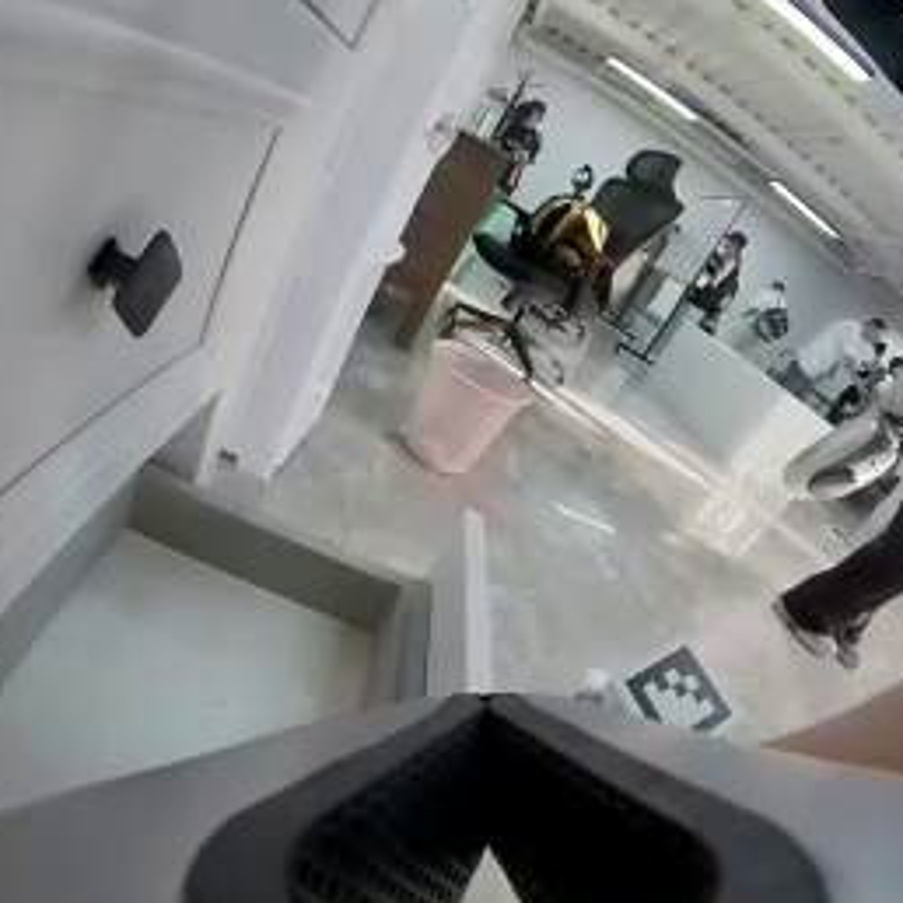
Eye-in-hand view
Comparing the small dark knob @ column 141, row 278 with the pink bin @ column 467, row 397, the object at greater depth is the pink bin.
